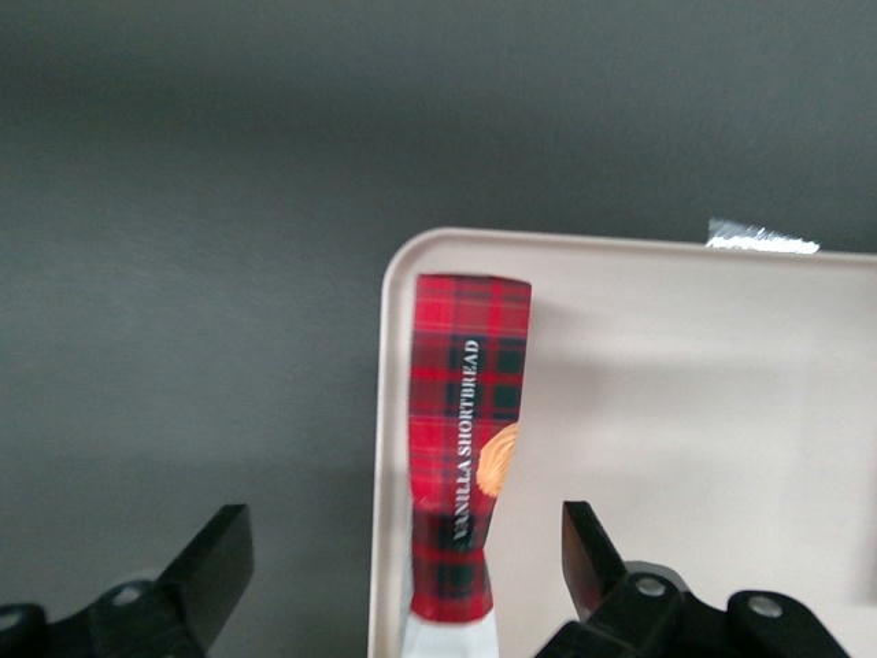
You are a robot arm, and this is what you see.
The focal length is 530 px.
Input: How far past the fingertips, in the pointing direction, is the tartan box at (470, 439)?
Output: Close to 2 cm.
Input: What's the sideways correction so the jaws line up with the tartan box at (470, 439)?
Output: Maybe 2 cm to the right.
